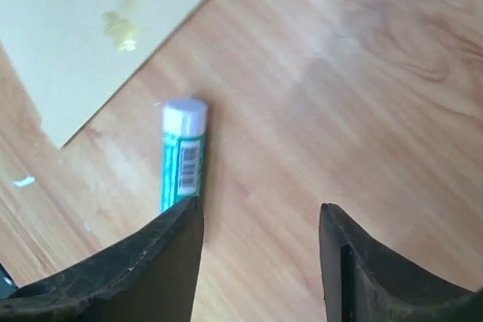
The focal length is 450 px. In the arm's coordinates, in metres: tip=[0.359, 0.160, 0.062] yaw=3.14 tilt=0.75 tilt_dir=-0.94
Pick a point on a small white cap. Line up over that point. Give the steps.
Small white cap: at (184, 122)
Going straight down, the gripper lands at: (322, 167)
Gap right in the image ≈ -0.063 m
Gap up in the image ≈ 0.016 m
Image right, in the arm's axes = (cos(yaw), sin(yaw)) = (cos(3.14), sin(3.14)) = (-1.000, 0.002)
Image up, in the arm's axes = (-sin(yaw), cos(yaw)) = (-0.002, -1.000)
Move = gap right × image right + gap up × image up = -0.063 × (-1.000, 0.002) + 0.016 × (-0.002, -1.000) = (0.063, -0.016) m
Target = tip + move = (0.359, 0.160) + (0.063, -0.016) = (0.422, 0.144) m
Length of the move = √(0.063² + (-0.016)²) = 0.065 m
Already lined up (within 0.02 m)? 0.065 ≥ 0.02, so no
